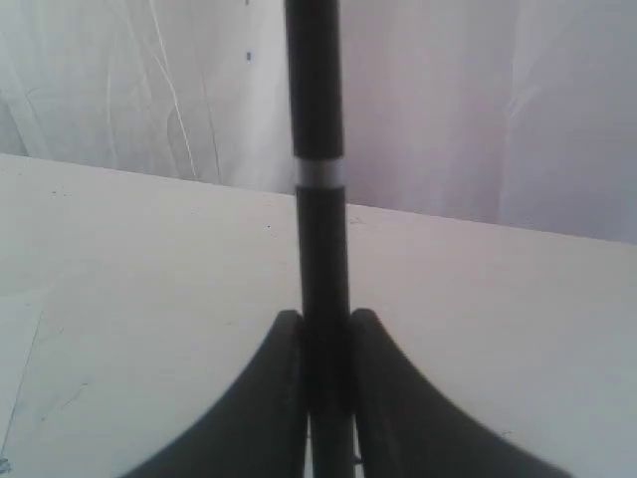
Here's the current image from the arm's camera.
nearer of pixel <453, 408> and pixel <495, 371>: Pixel <453, 408>
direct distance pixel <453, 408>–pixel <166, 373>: 34 centimeters
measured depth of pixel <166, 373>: 37 centimeters
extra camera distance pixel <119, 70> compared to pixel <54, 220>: 15 centimeters
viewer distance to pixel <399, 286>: 44 centimeters
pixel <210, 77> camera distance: 68 centimeters
